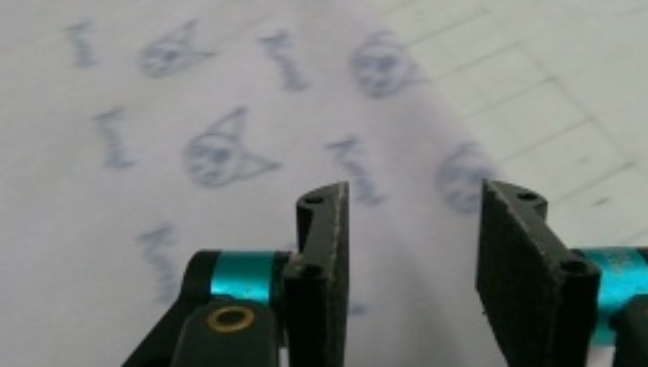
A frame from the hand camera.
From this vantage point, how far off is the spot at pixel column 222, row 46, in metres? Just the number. 0.207
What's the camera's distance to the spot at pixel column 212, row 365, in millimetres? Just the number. 61
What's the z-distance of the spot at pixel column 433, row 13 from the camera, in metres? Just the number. 0.200
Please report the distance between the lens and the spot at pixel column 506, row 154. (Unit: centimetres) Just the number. 16.2
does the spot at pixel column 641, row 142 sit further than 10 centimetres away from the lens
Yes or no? Yes.
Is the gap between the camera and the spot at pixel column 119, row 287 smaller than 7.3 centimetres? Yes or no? No.
